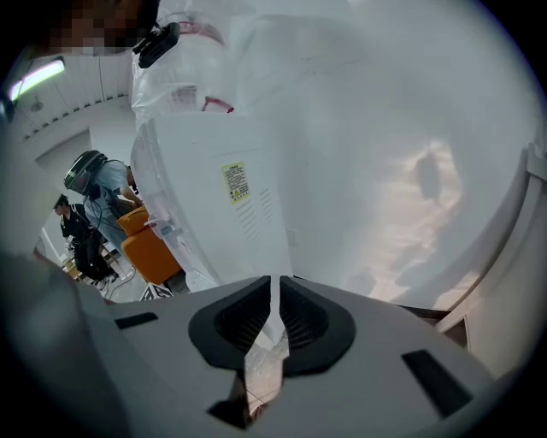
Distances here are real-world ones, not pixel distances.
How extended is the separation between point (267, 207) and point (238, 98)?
43.1 centimetres

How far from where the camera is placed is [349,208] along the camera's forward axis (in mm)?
376

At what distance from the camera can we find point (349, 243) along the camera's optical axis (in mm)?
425

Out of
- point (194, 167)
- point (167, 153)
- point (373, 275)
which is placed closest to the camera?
point (167, 153)

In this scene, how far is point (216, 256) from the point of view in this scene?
20.5cm

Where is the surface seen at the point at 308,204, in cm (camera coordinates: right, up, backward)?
(11.9, 4.2, -44.3)

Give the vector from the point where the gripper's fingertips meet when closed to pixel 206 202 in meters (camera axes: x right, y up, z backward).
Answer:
(-0.098, 0.075, -0.077)

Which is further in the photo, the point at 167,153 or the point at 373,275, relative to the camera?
the point at 373,275

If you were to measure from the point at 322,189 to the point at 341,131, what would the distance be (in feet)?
0.590

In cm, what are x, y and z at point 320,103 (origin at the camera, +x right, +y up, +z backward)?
(12.6, 31.0, -27.4)

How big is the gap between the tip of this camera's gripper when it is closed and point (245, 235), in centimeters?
17.0

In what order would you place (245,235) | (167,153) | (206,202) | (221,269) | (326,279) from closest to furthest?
(167,153) < (206,202) < (221,269) < (245,235) < (326,279)

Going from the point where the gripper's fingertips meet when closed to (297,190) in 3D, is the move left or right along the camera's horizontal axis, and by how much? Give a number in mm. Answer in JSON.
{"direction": "right", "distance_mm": 87}

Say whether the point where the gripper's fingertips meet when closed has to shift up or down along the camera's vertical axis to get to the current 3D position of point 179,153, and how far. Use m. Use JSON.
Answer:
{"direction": "up", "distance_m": 0.137}

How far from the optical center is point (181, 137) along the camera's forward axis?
135 millimetres

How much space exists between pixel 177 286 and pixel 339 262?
117.8 cm

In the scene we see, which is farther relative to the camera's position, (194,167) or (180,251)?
(180,251)

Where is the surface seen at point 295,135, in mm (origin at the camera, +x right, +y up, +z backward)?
(63, 249, -356)

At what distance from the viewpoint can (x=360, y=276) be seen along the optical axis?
46.0cm

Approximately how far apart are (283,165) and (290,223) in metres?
0.228

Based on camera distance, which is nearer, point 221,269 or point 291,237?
point 221,269

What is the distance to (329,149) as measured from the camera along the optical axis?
1.076 ft

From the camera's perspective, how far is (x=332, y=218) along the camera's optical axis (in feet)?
1.375

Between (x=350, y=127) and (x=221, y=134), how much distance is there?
0.318 m

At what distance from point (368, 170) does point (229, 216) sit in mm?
371

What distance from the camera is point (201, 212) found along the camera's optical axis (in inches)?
6.98

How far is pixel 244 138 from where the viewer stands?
0.239 metres
